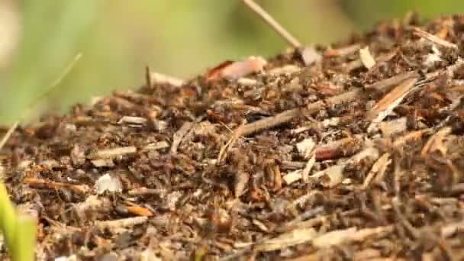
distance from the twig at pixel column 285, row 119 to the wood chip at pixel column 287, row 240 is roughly seven centimetres
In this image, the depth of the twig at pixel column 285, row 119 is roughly forty-one centimetres.
